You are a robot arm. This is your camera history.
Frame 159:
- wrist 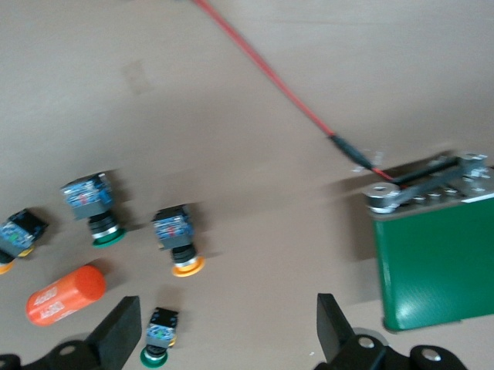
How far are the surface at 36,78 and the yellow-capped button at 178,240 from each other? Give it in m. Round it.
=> 0.21 m
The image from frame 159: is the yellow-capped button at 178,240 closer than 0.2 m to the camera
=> no
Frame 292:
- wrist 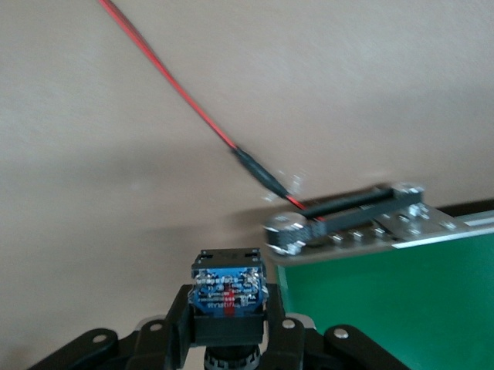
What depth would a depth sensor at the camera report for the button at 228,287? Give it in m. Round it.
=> 0.14 m
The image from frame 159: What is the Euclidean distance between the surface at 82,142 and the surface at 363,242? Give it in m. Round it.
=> 0.34 m
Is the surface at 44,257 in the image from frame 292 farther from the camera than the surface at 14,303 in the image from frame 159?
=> no
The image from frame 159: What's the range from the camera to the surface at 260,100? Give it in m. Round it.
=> 0.30 m
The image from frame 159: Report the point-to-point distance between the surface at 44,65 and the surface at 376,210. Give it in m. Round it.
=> 0.35 m
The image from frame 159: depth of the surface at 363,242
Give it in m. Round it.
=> 0.37 m
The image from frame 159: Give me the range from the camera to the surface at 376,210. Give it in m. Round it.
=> 0.28 m
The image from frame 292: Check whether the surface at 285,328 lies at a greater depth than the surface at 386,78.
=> no
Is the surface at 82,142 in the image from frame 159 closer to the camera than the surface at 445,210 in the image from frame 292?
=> no
